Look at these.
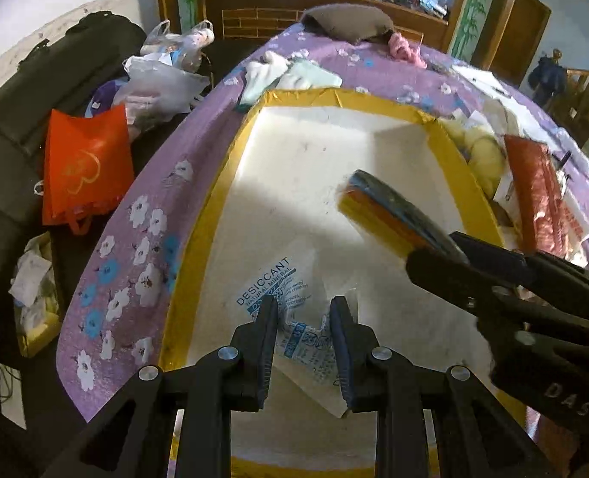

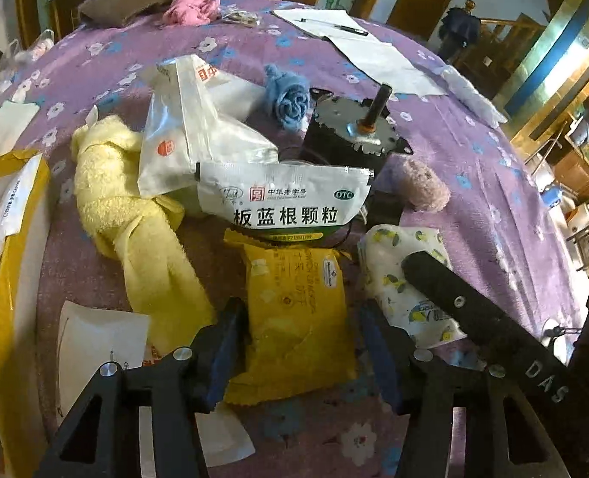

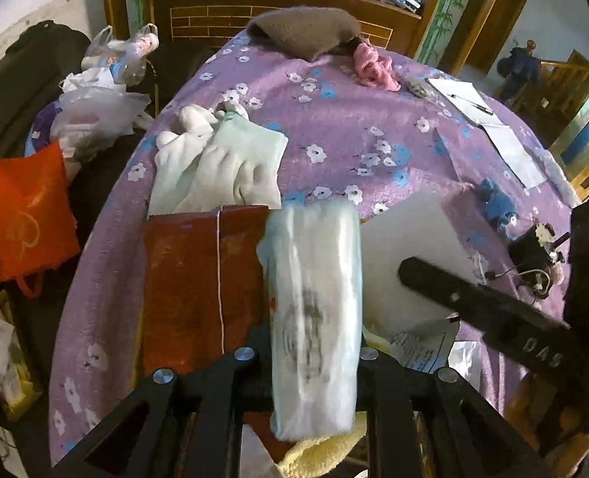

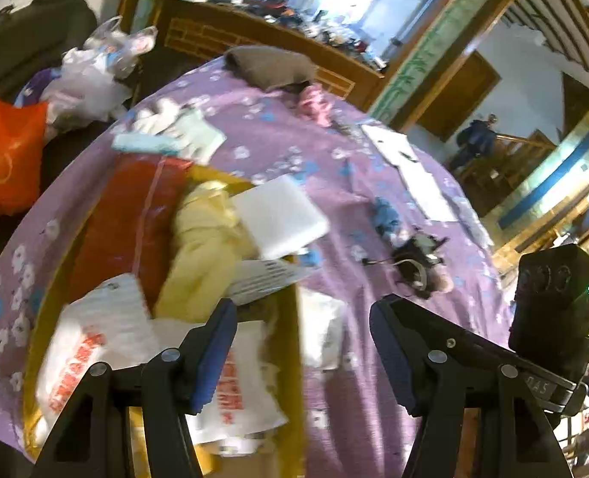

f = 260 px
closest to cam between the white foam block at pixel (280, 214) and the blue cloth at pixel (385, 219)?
The white foam block

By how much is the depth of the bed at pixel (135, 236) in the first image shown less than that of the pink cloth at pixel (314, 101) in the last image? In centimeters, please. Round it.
35 cm

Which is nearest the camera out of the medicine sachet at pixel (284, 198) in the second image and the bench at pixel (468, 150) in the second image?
The medicine sachet

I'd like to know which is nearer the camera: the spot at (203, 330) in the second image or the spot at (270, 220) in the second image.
The spot at (203, 330) in the second image

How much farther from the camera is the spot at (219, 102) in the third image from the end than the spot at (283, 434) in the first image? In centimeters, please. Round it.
6 cm

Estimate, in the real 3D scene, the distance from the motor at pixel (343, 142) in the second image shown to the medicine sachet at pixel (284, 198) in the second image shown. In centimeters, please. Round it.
~5 cm

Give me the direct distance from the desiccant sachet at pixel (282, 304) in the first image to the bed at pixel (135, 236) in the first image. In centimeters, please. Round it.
~13 cm

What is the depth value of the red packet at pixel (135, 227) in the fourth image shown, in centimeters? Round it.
~17 cm

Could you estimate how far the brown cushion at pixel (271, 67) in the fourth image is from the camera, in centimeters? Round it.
~49 cm

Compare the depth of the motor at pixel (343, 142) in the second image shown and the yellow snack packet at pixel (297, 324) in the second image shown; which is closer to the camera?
The yellow snack packet

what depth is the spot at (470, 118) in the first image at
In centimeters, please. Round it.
~28 cm

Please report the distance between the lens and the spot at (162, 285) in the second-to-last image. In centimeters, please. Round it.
~13 cm

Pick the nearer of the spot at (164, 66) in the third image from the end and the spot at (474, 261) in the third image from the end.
The spot at (164, 66) in the third image from the end

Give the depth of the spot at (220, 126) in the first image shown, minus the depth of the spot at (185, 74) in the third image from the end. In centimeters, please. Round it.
12 cm

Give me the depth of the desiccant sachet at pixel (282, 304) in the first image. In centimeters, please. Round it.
~12 cm

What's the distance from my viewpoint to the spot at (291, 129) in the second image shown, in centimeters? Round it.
~20 cm

